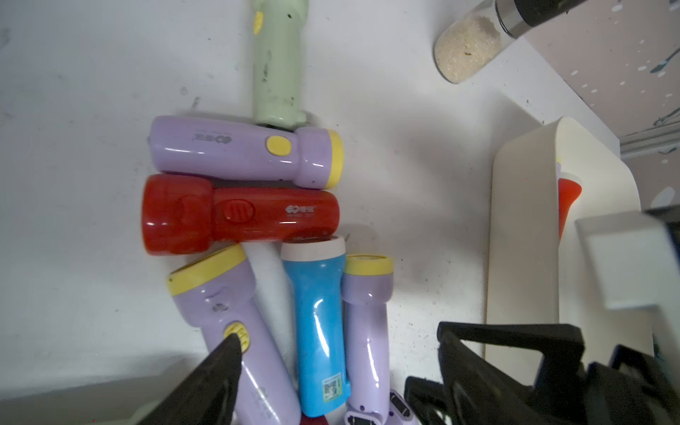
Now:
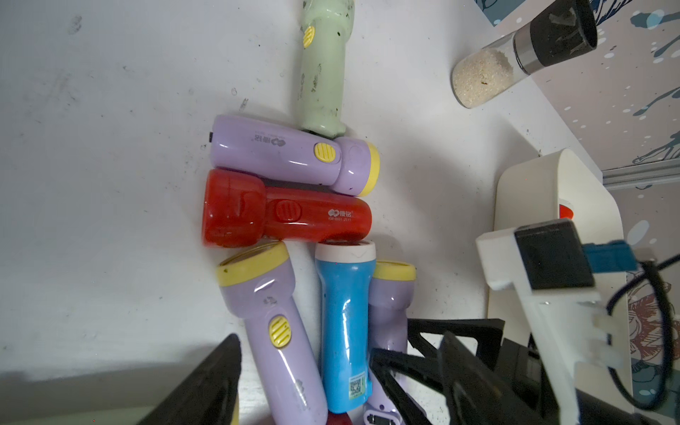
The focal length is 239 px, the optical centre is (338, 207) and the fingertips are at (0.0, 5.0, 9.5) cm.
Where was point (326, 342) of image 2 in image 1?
[298, 343]
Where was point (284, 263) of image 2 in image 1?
[235, 268]
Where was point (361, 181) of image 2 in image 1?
[324, 173]
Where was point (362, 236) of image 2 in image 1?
[330, 230]
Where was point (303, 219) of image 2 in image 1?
[257, 219]
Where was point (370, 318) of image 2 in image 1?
[346, 316]
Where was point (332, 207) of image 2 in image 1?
[291, 203]
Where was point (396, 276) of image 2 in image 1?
[370, 270]
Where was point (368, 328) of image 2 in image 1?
[343, 327]
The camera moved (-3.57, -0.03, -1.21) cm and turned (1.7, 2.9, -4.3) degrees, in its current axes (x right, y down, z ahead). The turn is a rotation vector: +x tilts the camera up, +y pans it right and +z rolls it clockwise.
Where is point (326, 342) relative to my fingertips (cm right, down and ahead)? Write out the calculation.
In image 1: (298, 343)
Lens distortion: small
Corrected for the turn = (298, 343) rotated by (-1.7, -2.9, 4.3) degrees = (274, 350)
Parallax in x = 274 − 326 = -52 px
Pixels from centre = 274 − 338 = -64 px
Depth = (focal length × move right − pixels from centre × move ahead) / parallax = (239 × (-3.57) − (-64) × (-1.21)) / (-52) = (-853.23 − 77.44) / (-52) = -930.67 / (-52) = 17.9 cm
Right of the camera ≈ -0.9 cm
Down from the camera ≈ 9.4 cm
Offset = (right, down, depth) − fingertips = (-0.9, 9.4, 17.9) − (0.0, 5.0, 9.5) = (-0.9, 4.4, 8.4) cm
Between the fingers? no
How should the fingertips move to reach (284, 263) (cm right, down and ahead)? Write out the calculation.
In image 1: (235, 268)
Lens distortion: small
Corrected for the turn = (235, 268) rotated by (-1.7, -2.9, 4.3) degrees = (215, 269)
Parallax in x = 215 − 284 = -69 px
Pixels from centre = 215 − 338 = -123 px
Depth = (focal length × move right − pixels from centre × move ahead) / parallax = (239 × (-3.57) − (-123) × (-1.21)) / (-69) = (-853.23 − 148.83) / (-69) = -1002.06 / (-69) = 14.5 cm
Right of the camera ≈ -3.3 cm
Down from the camera ≈ 3.2 cm
Offset = (right, down, depth) − fingertips = (-3.3, 3.2, 14.5) − (0.0, 5.0, 9.5) = (-3.3, -1.8, 5.0) cm
Between the fingers? no
